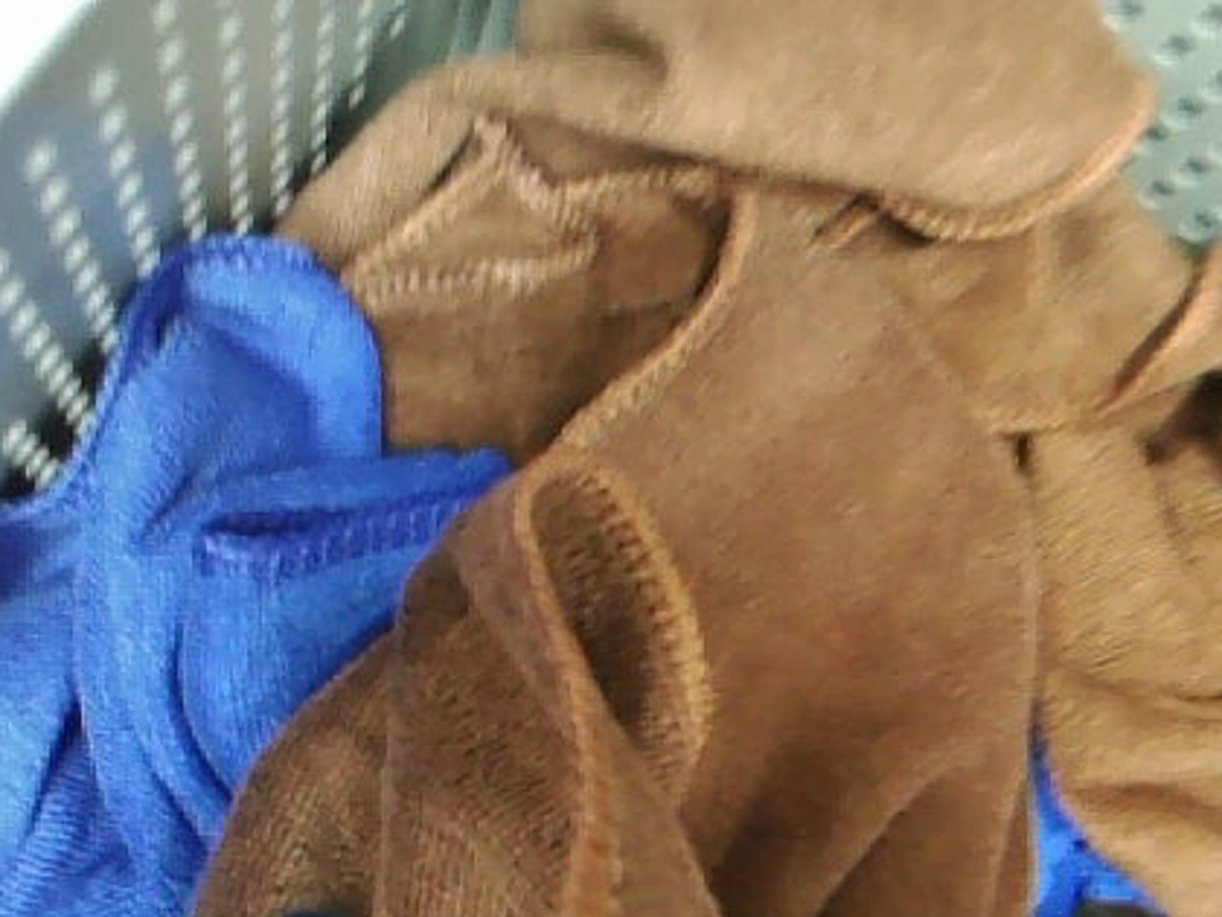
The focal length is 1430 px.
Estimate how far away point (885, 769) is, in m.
0.212
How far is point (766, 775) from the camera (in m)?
0.213
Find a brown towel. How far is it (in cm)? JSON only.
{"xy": [766, 793], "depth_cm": 21.2}
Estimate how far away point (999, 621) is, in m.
0.229
